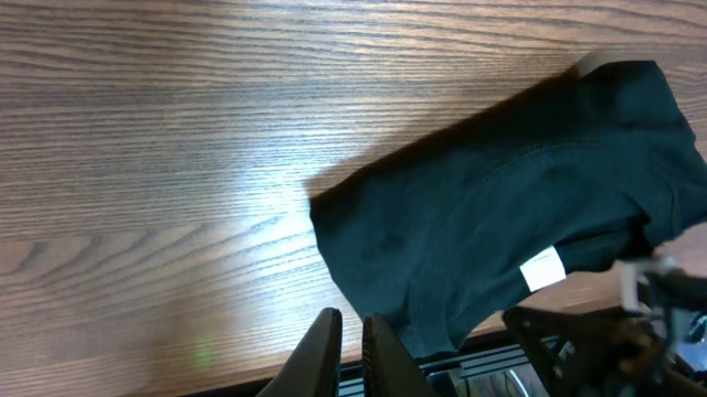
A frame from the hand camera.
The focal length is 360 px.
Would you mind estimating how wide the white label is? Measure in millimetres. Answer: Best guess: 26 millimeters.
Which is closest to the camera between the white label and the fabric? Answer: The fabric is closest.
